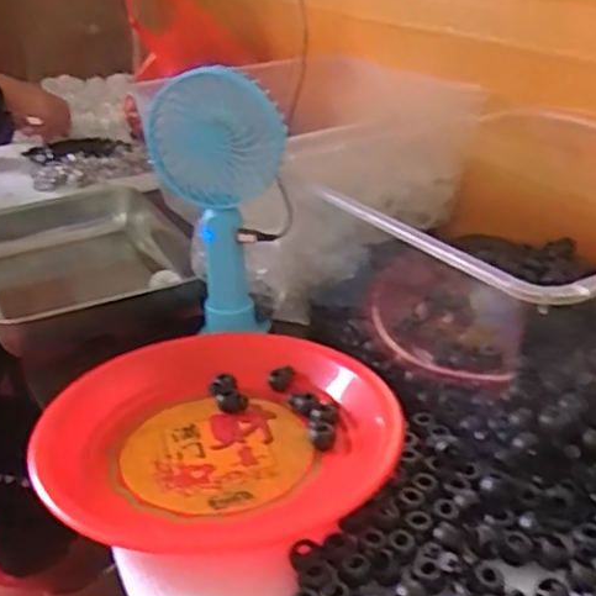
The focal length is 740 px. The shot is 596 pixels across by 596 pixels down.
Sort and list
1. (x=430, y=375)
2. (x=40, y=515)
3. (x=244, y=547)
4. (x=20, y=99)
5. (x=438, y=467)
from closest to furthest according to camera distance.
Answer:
(x=244, y=547), (x=438, y=467), (x=430, y=375), (x=40, y=515), (x=20, y=99)

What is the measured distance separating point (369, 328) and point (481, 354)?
8.4 centimetres

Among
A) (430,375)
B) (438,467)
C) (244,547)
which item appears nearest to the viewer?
(244,547)

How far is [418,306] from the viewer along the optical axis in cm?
59.2

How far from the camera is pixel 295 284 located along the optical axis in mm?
654

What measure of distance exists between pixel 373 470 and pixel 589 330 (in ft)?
0.690

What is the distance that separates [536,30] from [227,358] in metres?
0.415

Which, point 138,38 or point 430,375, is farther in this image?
point 138,38

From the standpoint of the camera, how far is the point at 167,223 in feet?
2.726

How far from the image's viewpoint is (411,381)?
1.712 feet

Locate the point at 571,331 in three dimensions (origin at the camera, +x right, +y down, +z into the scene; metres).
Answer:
(0.196, 0.024, 0.545)

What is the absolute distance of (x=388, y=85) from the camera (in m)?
0.884

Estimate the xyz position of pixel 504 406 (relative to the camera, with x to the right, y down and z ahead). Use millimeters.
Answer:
(131, 69, 483)

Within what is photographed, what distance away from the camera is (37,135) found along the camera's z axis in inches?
40.24

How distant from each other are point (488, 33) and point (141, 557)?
59.8cm

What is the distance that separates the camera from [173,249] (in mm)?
828

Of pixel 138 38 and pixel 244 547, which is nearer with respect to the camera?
pixel 244 547

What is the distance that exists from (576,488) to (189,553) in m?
0.222

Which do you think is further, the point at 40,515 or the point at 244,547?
the point at 40,515

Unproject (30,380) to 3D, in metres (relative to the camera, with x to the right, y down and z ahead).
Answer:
(-0.219, 0.068, 0.598)

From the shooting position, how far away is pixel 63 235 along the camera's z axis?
798mm

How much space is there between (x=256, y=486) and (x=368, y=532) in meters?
0.078

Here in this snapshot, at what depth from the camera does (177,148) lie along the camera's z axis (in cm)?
56.3
